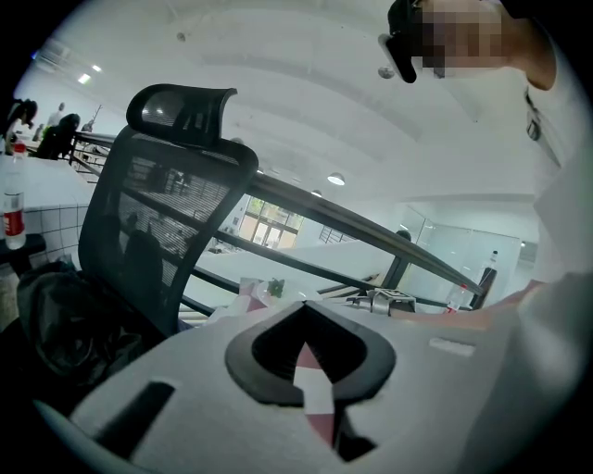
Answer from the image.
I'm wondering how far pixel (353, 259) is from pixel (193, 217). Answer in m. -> approx. 2.159 metres
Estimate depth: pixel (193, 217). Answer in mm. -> approx. 255 millimetres
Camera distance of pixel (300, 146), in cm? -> approx. 435.6 centimetres
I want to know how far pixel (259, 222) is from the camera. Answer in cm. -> approx. 677.1 centimetres
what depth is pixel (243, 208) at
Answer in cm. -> approx. 647.2 centimetres
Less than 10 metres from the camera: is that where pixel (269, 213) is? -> yes
